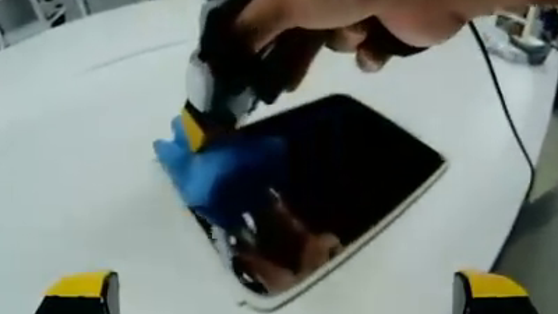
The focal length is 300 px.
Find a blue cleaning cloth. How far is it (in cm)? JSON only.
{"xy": [223, 180], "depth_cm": 20.1}
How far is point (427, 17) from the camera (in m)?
0.090
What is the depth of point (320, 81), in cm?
39.4
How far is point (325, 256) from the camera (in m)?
0.183
